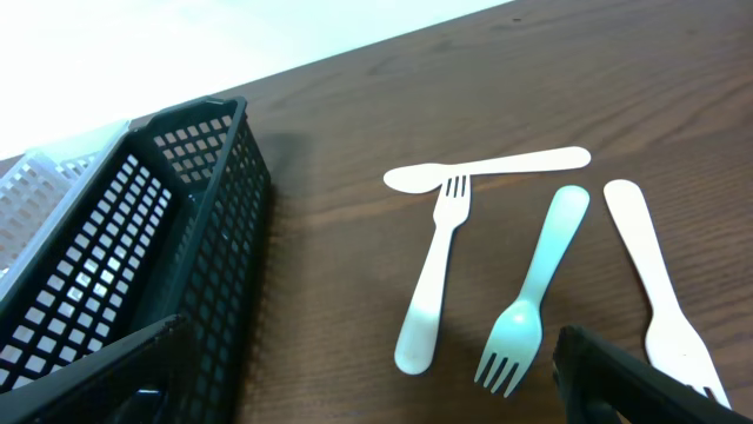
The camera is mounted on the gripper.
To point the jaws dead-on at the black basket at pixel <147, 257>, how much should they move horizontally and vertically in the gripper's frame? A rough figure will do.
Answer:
0.20 m to the left / 0.10 m down
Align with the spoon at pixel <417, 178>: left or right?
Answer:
right
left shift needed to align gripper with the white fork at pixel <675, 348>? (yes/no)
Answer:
no
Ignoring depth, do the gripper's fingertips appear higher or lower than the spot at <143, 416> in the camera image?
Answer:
higher
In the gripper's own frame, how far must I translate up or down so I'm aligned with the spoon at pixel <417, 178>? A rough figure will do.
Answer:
0.04 m down
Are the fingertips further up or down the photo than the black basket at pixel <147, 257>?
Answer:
down
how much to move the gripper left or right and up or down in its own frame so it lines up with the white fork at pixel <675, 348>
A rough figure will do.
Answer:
0.15 m to the right / 0.07 m down
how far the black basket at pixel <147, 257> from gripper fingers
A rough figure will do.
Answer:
0.31 m
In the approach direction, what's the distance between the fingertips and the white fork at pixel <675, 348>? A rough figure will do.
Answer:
0.07 m
